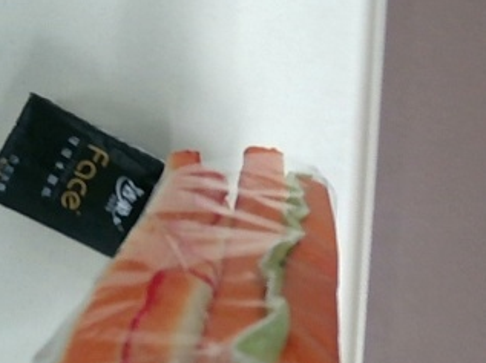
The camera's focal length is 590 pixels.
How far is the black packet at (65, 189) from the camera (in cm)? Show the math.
Actual size ≈ 5.2 cm
Opposite edges: (46, 225), (99, 128)
Size in pixels = sqrt((99 - 46)^2 + (225 - 128)^2) = 111 px
Depth = focal length * actual size / size in pixels = 590 * 5.2 / 111 = 27.6 cm
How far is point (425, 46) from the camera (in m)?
0.32
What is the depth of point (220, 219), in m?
0.15
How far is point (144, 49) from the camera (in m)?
0.30
